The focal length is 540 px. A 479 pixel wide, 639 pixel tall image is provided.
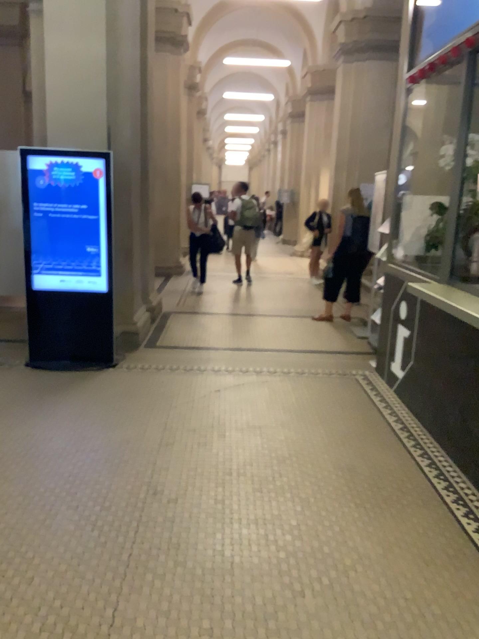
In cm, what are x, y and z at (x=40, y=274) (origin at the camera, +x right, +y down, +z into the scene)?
(-169, -32, 458)

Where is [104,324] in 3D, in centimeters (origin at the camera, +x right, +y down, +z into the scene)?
(-115, 10, 462)

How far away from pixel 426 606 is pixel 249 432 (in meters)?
1.62

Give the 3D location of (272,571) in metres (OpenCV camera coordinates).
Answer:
(0.14, 1.06, 2.19)

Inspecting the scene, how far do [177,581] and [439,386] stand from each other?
2.07m

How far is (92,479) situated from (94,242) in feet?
7.76

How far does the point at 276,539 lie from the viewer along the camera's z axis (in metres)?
2.40

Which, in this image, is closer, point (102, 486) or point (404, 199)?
point (102, 486)

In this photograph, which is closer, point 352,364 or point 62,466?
point 62,466

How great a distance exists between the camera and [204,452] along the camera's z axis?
10.5 feet

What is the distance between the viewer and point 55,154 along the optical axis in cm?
443

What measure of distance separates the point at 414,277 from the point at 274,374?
1.51 meters

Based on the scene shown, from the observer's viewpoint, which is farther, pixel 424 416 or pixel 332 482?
pixel 424 416

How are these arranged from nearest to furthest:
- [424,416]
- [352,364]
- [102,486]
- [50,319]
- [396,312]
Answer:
[102,486]
[424,416]
[396,312]
[50,319]
[352,364]

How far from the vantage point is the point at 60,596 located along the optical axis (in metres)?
2.02

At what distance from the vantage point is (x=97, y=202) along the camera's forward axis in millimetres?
4535

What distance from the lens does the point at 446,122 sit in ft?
12.6

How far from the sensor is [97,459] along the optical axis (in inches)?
120

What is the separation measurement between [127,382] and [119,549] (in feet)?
6.93

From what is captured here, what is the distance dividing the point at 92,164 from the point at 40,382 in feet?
5.99

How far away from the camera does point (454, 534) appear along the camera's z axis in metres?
2.48

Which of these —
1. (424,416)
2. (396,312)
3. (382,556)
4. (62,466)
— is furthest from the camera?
(396,312)

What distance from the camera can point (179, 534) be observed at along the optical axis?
2.41 m
